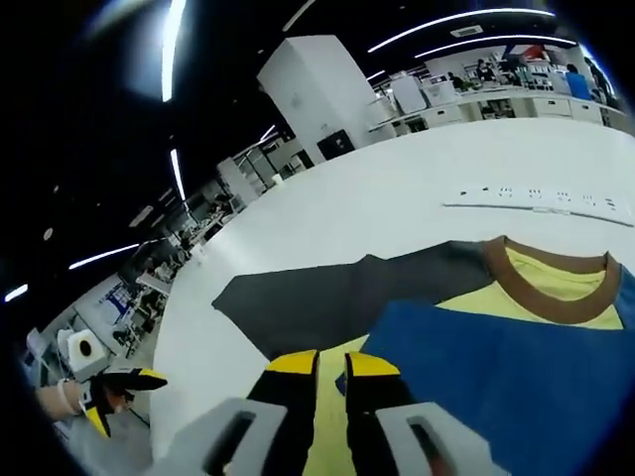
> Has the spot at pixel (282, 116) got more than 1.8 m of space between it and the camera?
yes
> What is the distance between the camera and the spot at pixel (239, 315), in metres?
0.282
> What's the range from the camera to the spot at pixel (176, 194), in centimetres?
458.4
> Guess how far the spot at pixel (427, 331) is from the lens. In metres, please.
0.126
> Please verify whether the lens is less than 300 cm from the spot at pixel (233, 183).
no
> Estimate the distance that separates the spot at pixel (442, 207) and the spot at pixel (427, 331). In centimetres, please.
17.6
